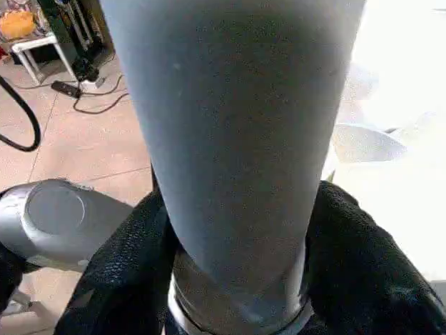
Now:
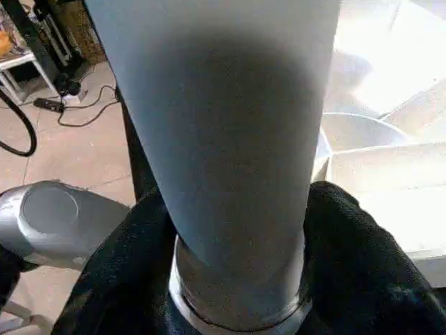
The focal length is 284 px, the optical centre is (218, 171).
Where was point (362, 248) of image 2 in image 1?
on the gripper
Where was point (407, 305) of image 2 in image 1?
on the gripper
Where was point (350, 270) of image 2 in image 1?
on the gripper
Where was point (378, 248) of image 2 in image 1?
on the gripper
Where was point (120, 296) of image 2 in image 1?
on the gripper
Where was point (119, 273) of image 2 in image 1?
on the gripper
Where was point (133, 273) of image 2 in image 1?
on the gripper
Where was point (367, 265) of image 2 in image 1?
on the gripper
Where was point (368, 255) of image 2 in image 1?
on the gripper
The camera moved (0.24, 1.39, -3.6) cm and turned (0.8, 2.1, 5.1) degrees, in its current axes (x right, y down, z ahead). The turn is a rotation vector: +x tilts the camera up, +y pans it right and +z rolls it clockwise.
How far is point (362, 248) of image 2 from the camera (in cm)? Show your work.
Same point in image 1: it moves with the camera, so can't triangulate
Estimated depth ~ 7.3 cm
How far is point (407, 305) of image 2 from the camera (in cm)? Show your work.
Same point in image 1: it moves with the camera, so can't triangulate
Estimated depth ~ 6.0 cm
